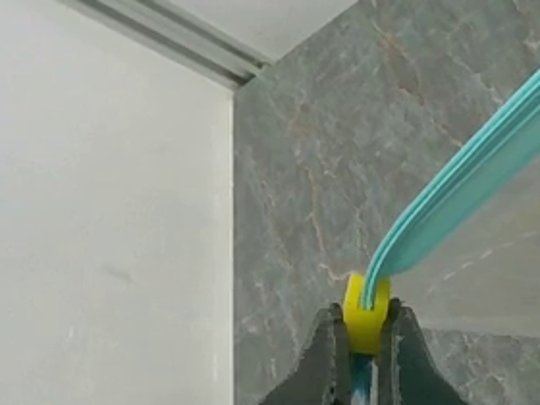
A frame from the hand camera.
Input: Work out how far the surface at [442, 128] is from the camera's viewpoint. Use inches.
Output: Roughly 17.7 inches.
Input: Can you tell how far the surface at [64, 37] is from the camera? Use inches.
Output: I'd say 22.9 inches.
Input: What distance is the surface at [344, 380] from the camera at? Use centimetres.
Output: 10.3 centimetres or so.
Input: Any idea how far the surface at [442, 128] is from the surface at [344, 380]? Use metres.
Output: It's about 0.366 metres.
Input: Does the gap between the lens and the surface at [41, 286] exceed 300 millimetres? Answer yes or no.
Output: Yes.
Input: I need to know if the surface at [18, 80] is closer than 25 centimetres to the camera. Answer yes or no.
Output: No.
